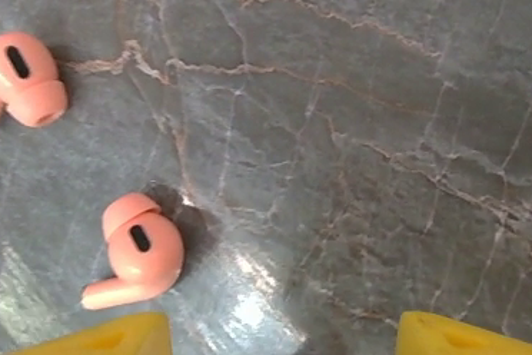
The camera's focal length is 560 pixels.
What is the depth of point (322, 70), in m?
0.111
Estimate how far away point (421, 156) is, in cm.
10.5
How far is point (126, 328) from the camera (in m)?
0.082
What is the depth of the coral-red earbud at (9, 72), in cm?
13.0
